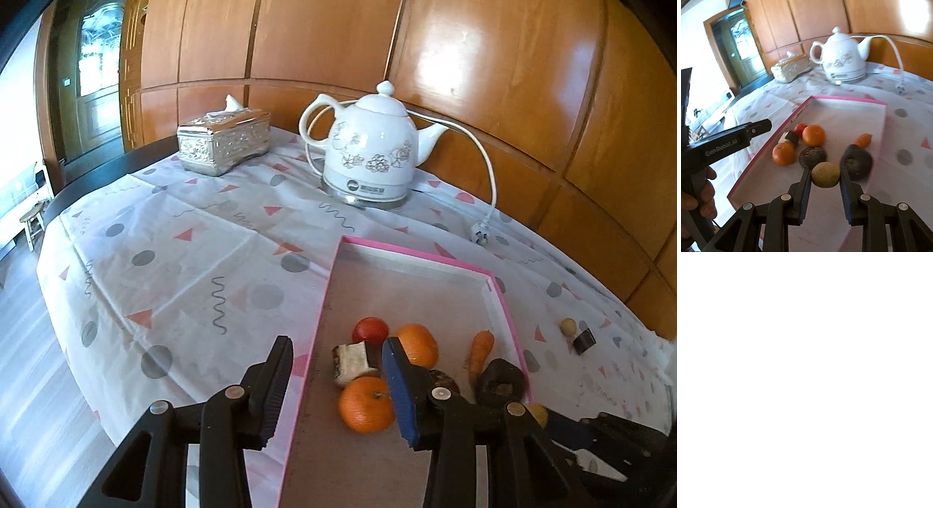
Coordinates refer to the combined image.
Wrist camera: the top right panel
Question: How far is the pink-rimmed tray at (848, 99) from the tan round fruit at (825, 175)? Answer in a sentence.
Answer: Measured point to point, the pink-rimmed tray at (848, 99) and the tan round fruit at (825, 175) are 20.9 cm apart.

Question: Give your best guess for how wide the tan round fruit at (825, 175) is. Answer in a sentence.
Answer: The real width of the tan round fruit at (825, 175) is roughly 2.6 cm.

